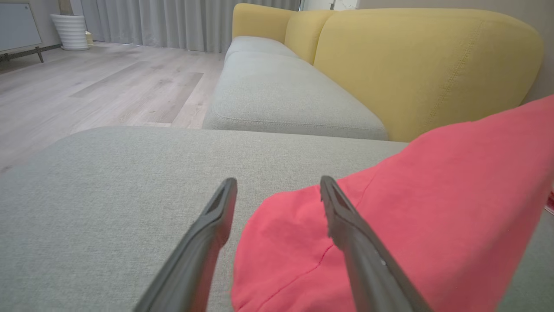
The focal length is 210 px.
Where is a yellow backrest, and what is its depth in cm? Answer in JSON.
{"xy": [435, 65], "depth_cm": 54.6}
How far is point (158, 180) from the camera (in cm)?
25.9
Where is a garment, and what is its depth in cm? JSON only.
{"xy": [449, 169], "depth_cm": 15.6}
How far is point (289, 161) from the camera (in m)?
0.32
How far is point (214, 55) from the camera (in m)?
3.06
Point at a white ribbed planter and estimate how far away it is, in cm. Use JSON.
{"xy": [68, 23], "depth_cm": 219.1}
